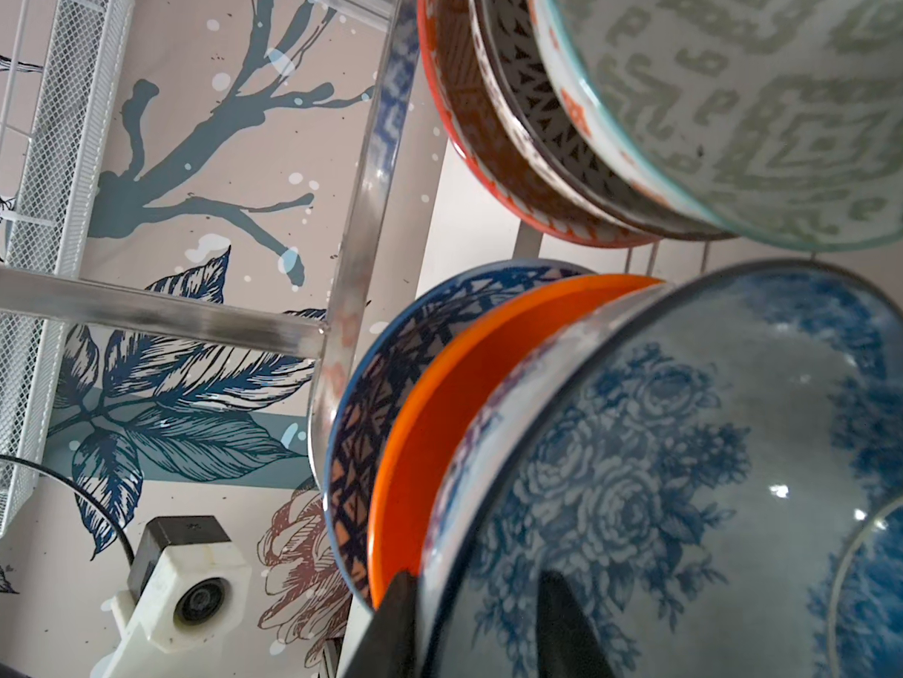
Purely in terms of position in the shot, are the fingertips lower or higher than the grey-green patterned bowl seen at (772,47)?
lower
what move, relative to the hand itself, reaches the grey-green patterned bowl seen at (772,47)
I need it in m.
0.083 m to the right / 0.086 m up / 0.091 m forward
